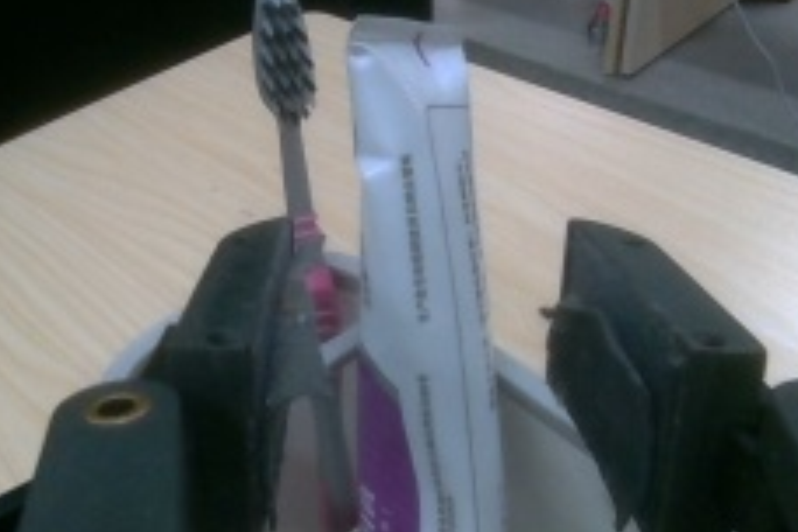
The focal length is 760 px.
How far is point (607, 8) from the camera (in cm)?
205.0
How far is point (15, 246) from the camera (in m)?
0.402
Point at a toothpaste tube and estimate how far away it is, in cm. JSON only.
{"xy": [425, 386], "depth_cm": 14.8}
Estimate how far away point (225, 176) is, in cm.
43.7
